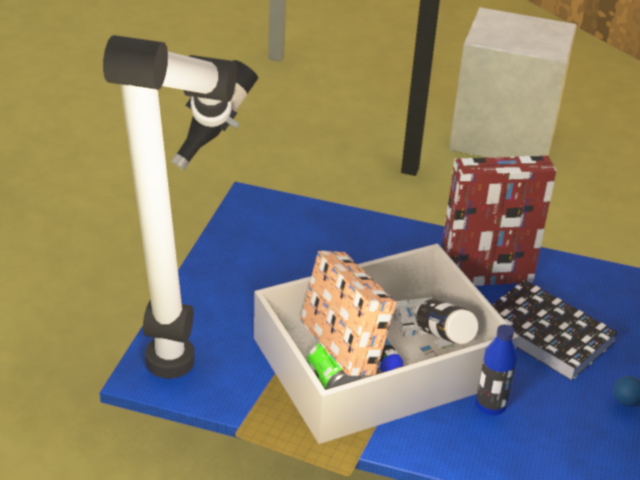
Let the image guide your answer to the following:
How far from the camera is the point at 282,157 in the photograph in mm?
3935

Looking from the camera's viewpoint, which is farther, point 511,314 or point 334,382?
point 511,314

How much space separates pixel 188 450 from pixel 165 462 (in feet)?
0.221

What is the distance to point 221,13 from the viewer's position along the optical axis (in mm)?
4768

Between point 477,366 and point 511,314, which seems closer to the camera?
point 477,366

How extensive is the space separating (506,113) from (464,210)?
166.4 cm

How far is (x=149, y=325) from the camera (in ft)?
6.854

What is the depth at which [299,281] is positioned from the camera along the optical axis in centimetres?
220.7

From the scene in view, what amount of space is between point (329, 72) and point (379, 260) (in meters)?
2.257

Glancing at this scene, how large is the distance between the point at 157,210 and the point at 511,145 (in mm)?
2279

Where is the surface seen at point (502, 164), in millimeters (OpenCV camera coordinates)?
(360, -149, 2263)

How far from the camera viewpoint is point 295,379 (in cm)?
207.6

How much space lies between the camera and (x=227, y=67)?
192.4 centimetres

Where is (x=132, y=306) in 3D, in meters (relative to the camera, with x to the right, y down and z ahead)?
(-0.537, 0.190, 3.286)

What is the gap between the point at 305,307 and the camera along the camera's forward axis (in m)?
2.181

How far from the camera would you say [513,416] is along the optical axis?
211.7cm

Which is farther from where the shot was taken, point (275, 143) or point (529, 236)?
point (275, 143)
